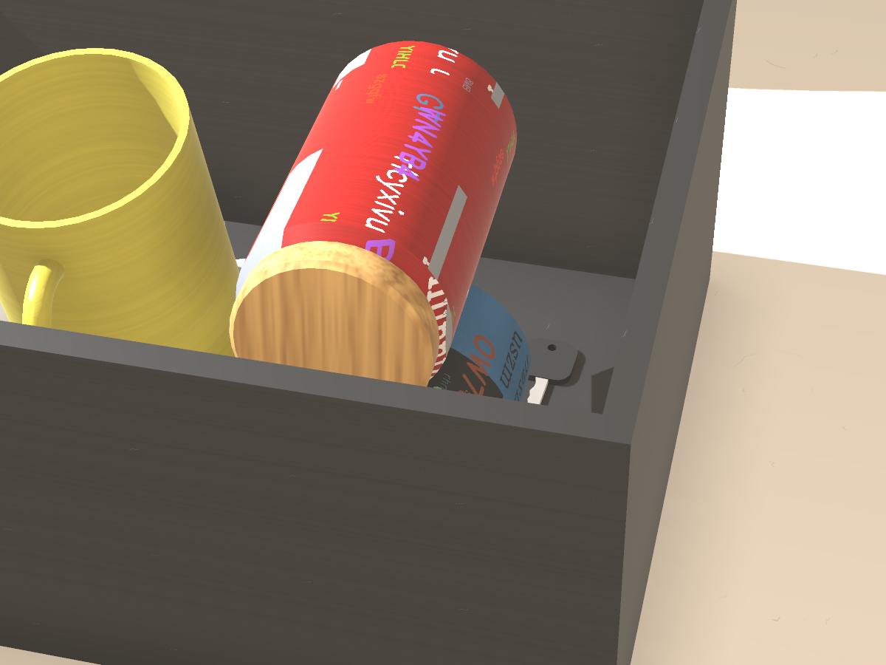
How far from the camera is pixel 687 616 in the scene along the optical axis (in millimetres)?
747

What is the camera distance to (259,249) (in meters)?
0.658

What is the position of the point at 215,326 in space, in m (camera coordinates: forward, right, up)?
(0.746, -0.087, 0.002)

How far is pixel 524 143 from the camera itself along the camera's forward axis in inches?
32.98

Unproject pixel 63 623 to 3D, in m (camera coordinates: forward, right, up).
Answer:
(0.723, -0.141, -0.108)

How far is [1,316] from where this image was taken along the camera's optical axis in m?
0.820

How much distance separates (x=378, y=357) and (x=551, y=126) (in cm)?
21.2

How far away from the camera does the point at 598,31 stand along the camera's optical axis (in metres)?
0.788

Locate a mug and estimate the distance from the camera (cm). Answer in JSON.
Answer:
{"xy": [125, 247], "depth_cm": 68.7}

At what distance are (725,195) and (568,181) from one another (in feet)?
0.358

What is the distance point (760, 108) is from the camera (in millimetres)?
968

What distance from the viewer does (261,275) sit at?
2.108 ft

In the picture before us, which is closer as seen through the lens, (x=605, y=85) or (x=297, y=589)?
(x=297, y=589)

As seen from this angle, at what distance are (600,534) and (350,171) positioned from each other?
0.511 feet

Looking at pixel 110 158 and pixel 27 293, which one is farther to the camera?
pixel 110 158

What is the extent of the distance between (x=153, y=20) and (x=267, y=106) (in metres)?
0.062

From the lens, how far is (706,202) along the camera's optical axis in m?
0.771

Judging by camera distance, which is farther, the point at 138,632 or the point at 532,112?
the point at 532,112
